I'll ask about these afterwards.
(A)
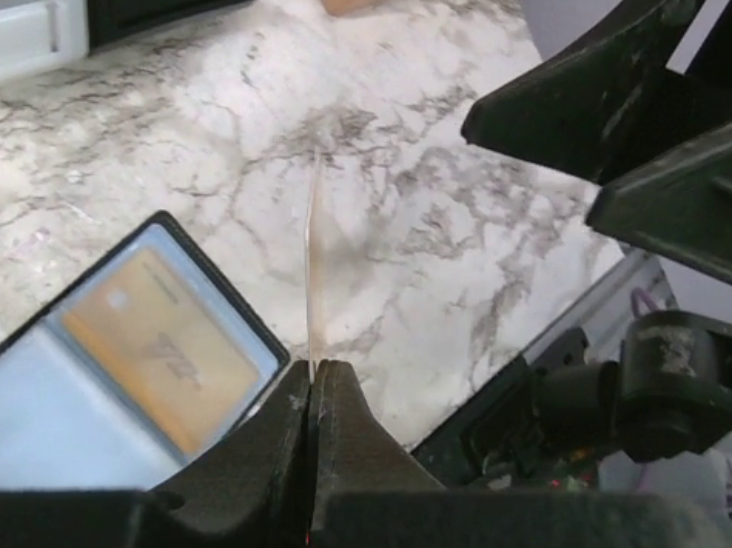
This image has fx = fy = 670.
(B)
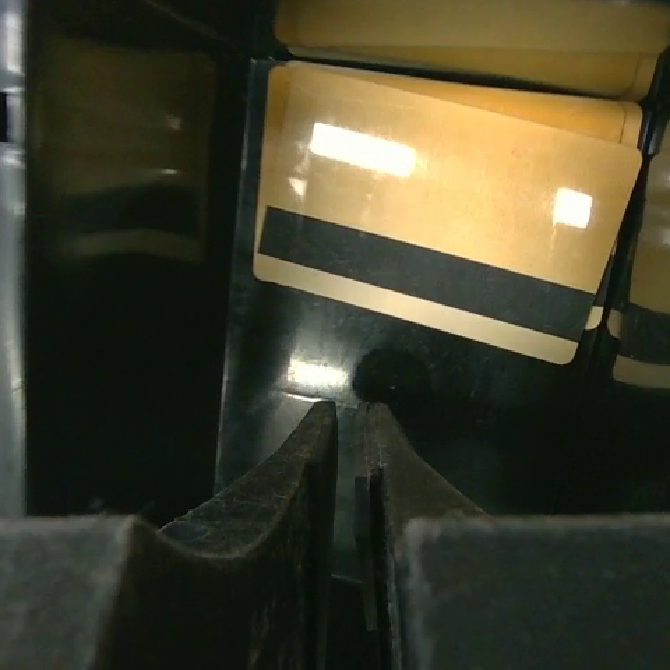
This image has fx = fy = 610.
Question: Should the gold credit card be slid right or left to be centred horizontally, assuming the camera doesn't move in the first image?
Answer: right

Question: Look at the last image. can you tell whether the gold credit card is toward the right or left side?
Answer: right

